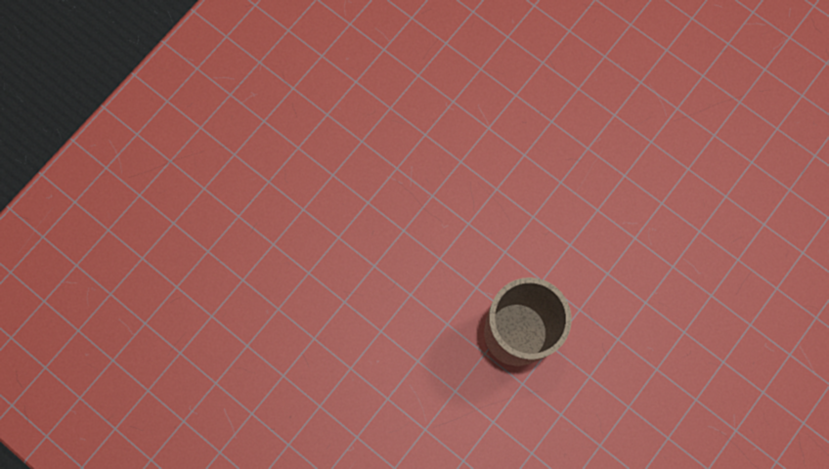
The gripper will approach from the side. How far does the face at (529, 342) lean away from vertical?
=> Approximately 90°
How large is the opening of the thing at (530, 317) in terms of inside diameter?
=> Approximately 0.040 m
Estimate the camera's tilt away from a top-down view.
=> Approximately 13°
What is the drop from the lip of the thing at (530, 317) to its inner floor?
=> Approximately 0.071 m
